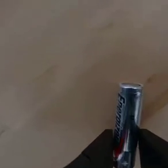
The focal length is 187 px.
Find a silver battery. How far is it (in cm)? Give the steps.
Location: (126, 133)
Opposite edges: (115, 125), (138, 127)
Size in the image = √((138 - 115)² + (127 - 125)²) = 23 px
Real size ≈ 1.2 cm
Distance from the camera = focal length · real size / size in the image = 187 · 1.2 / 23 = 9.8 cm
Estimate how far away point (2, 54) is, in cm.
10.0
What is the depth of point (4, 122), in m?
0.112
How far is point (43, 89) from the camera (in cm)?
10.6
